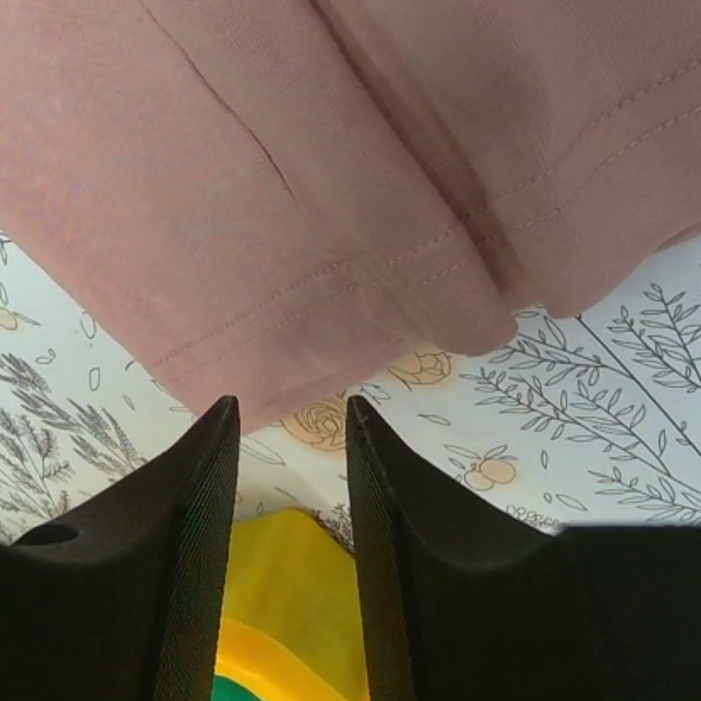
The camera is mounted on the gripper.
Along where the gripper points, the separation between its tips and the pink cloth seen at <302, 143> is 36mm.
